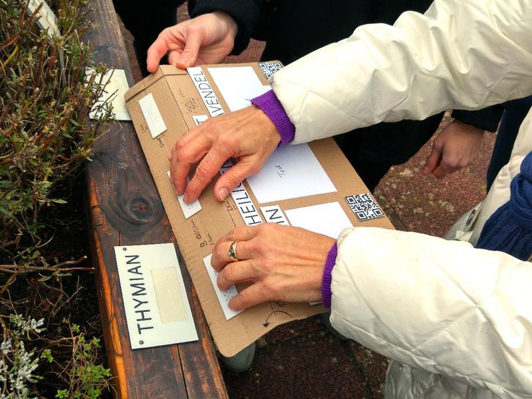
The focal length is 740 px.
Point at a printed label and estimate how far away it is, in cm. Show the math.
Location: (243, 201)
Edges: (224, 163), (255, 225)
Span in pixels = sqrt((255 - 224)**2 + (225 - 163)**2) = 69 px
Actual span ~ 10.1 cm
Distance from the camera = focal length * actual span / span in pixels = 740 * 10.1 / 69 = 108.3 cm
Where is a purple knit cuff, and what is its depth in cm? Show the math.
Location: (328, 276)
Edges: (324, 306), (334, 241)
Span in pixels = sqrt((334 - 324)**2 + (306 - 241)**2) = 66 px
Actual span ~ 8.8 cm
Distance from the camera = focal length * actual span / span in pixels = 740 * 8.8 / 66 = 98.7 cm
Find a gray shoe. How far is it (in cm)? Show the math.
Location: (239, 360)
Edges: (225, 366), (254, 353)
Span in pixels = sqrt((254 - 225)**2 + (366 - 353)**2) = 32 px
Actual span ~ 6.7 cm
Distance from the camera = focal length * actual span / span in pixels = 740 * 6.7 / 32 = 154.9 cm
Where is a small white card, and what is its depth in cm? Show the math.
Location: (154, 296)
Edges: (139, 246), (167, 344)
Span in pixels = sqrt((167 - 139)**2 + (344 - 246)**2) = 102 px
Actual span ~ 14.1 cm
Distance from the camera = focal length * actual span / span in pixels = 740 * 14.1 / 102 = 102.3 cm
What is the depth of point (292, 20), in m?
1.445
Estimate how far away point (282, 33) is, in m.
1.478
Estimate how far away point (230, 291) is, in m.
1.020
